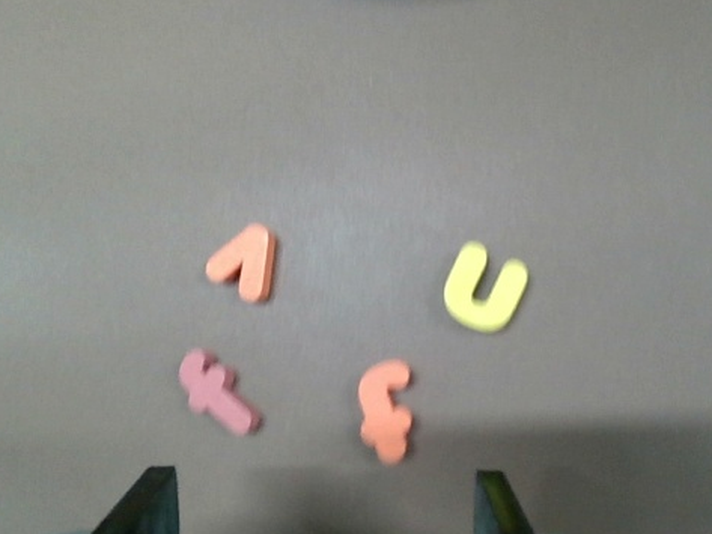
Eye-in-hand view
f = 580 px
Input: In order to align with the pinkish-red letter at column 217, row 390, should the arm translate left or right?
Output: From the hand's current position, the pinkish-red letter at column 217, row 390 is to the left.
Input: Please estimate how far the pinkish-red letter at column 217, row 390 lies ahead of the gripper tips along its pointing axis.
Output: Measured along the approach axis, the fingertips are short of the pinkish-red letter at column 217, row 390 by 4.1 centimeters.
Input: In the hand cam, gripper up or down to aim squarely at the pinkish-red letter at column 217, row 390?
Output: In the wrist camera image, pointing straight at the pinkish-red letter at column 217, row 390 requires the gripper to move up.
